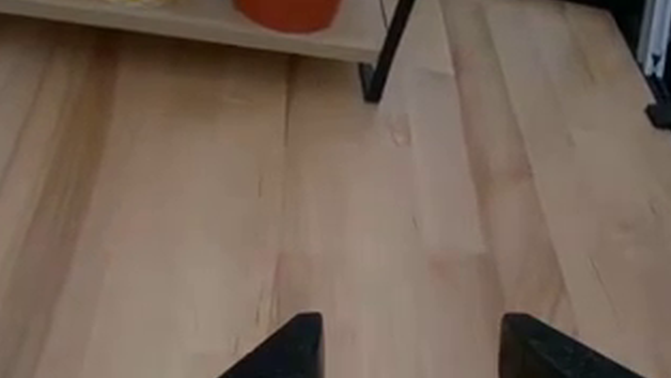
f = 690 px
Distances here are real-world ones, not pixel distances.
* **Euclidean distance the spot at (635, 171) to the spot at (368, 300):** 27 cm.
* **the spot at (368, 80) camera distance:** 53 cm.
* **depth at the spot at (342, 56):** 50 cm.
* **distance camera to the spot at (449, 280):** 42 cm.
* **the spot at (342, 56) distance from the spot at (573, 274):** 22 cm.
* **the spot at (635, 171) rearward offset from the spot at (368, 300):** 14 cm.
